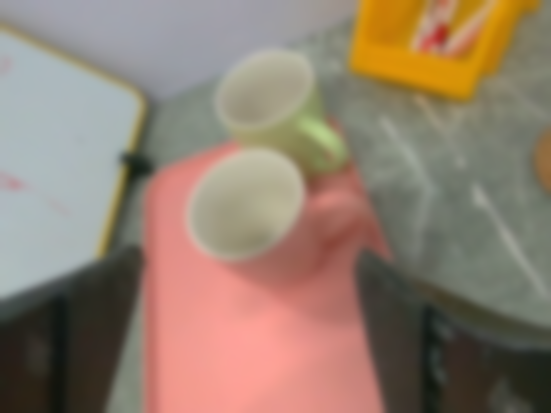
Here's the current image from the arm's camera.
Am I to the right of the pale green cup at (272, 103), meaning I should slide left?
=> no
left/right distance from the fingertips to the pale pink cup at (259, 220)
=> 0.3 cm right
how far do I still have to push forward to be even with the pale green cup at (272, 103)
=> about 20.8 cm
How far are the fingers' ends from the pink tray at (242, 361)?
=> about 18.2 cm
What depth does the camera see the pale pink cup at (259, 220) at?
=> about 30.0 cm
